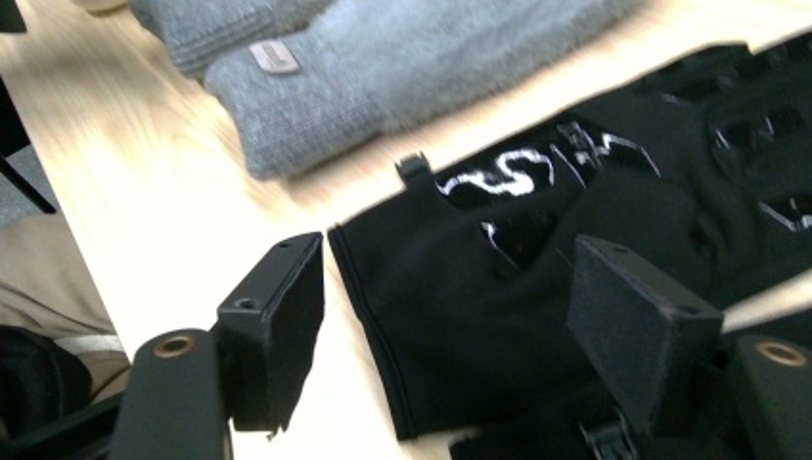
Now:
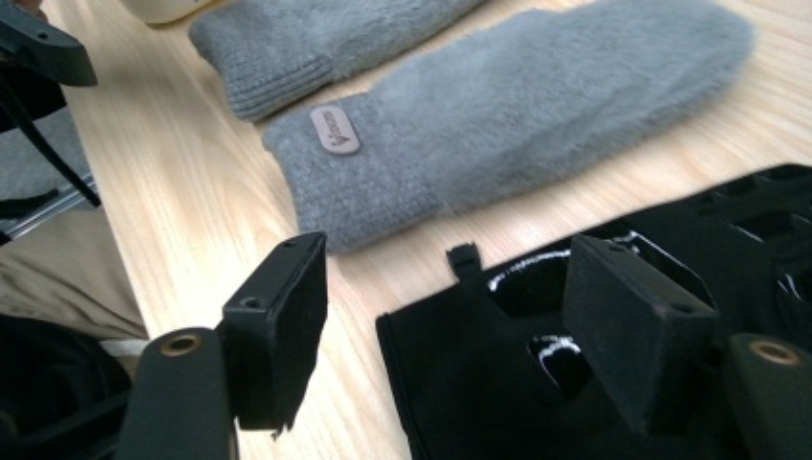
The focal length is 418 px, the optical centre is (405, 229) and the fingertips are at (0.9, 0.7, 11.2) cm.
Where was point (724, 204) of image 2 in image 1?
[657, 82]
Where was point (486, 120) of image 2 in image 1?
[420, 28]
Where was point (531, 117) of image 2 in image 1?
[463, 23]
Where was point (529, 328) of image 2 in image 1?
[482, 216]
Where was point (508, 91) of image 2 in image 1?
[439, 1]
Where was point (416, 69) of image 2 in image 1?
[351, 3]
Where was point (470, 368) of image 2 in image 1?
[424, 260]
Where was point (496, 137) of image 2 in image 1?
[431, 42]
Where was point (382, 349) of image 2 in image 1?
[333, 255]
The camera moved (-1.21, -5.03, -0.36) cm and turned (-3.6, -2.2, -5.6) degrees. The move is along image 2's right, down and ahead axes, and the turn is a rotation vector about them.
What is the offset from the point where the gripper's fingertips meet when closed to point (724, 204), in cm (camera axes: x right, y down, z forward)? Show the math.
In image 1: (657, 82)
Lens distortion: small
Corrected for the turn = (657, 82) rotated by (3.6, 2.2, 5.6) degrees = (701, 75)
Parallax in y = 75 - 204 = -129 px
Pixels from centre = 75 - 229 = -154 px
Depth = (focal length * move down - pixels from centre * move ahead) / parallax = (418 * (-5.03) - (-154) * (-0.36)) / (-129) = (-2102.54 - 55.44) / (-129) = -2157.98 / (-129) = 16.7 cm
Right of the camera ≈ 12.9 cm
Down from the camera ≈ -1.0 cm
From the fingertips = (right, down, depth) - fingertips = (12.9, -1.0, 16.7) - (0.9, 0.7, 11.2) = (12.0, -1.7, 5.5) cm
Would closing now pinch that exact spot? no
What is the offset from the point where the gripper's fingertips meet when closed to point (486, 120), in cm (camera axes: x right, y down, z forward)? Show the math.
In image 1: (420, 28)
Lens distortion: small
Corrected for the turn = (420, 28) rotated by (3.6, 2.2, 5.6) degrees = (458, -3)
Parallax in y = -3 - 120 = -123 px
Pixels from centre = -3 - 229 = -232 px
Depth = (focal length * move down - pixels from centre * move ahead) / parallax = (418 * (-5.03) - (-232) * (-0.36)) / (-123) = (-2102.54 - 83.52) / (-123) = -2186.06 / (-123) = 17.8 cm
Right of the camera = (x - centre x) * depth / focal length = (486 - 405) * 17.8 / 418 = 3.4 cm
Down from the camera = (y - centre y) * depth / focal length = (120 - 229) * 17.8 / 418 = -4.6 cm
From the fingertips = (right, down, depth) - fingertips = (3.4, -4.6, 17.8) - (0.9, 0.7, 11.2) = (2.5, -5.3, 6.6) cm
Would closing now pinch that exact spot? no
